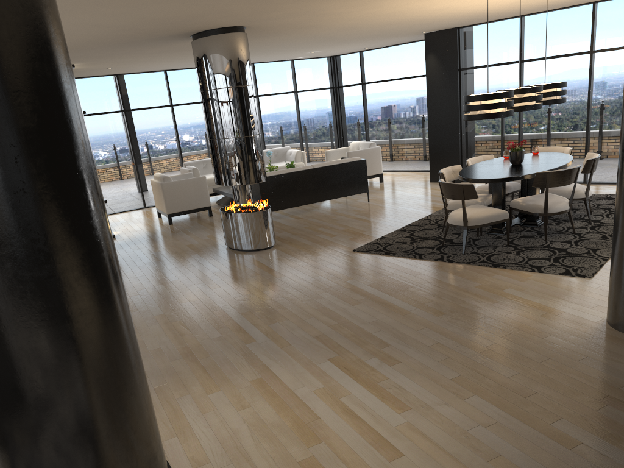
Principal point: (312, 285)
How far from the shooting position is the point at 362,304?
4975 mm

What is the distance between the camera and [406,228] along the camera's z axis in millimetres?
7404

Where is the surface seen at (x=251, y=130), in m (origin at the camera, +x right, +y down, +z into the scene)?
(-0.75, -1.93, 6.71)

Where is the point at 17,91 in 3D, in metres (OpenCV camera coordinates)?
(-0.98, -0.64, 1.79)

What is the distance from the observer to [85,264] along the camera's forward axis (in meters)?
2.03

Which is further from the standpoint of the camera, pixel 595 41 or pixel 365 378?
pixel 595 41

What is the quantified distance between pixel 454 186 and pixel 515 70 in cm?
461

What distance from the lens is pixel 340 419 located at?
3.25 meters

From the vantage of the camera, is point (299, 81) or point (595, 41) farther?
point (299, 81)

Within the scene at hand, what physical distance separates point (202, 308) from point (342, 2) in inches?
136

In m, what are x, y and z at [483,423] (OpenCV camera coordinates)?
(0.97, 0.78, 3.05)

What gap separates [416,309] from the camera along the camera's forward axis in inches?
185

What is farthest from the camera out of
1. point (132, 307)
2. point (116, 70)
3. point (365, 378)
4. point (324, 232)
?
point (116, 70)

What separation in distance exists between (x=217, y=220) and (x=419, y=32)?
16.2 feet

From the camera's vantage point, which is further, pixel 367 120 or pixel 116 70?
pixel 367 120

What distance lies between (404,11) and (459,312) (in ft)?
14.1

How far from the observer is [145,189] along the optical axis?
11.7 metres

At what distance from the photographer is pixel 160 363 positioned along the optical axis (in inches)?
168

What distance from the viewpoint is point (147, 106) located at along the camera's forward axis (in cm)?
1127

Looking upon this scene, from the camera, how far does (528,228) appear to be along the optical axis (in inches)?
265

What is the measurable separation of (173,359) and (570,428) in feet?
9.41

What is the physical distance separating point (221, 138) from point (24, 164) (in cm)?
516

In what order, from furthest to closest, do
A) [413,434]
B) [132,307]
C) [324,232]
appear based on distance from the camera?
[324,232] > [132,307] > [413,434]
